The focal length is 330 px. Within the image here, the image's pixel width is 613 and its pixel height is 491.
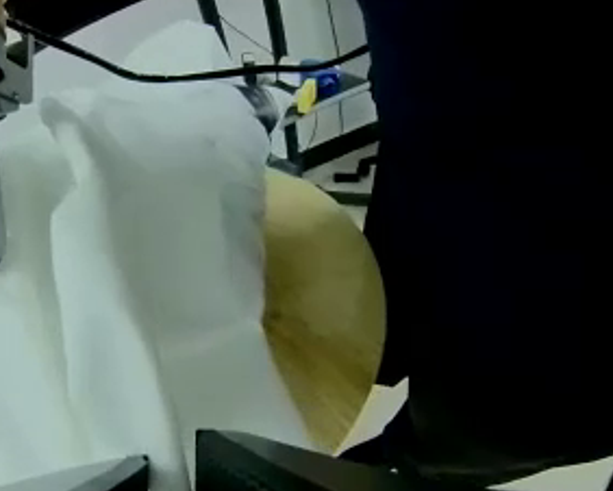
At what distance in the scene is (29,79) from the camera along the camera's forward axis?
6.32 inches

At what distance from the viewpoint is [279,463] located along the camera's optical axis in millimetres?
75

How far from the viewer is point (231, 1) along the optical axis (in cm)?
105.8

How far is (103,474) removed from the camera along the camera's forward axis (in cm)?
6.6

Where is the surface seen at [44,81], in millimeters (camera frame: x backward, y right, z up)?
(-800, -802, 592)

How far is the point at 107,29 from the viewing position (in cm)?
85.8

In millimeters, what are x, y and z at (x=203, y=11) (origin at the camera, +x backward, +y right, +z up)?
(-798, -229, 658)

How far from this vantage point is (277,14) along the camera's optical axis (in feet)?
3.044

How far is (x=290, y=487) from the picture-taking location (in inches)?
2.53

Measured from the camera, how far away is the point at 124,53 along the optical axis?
3.066 feet

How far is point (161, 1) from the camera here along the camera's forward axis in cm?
91.8
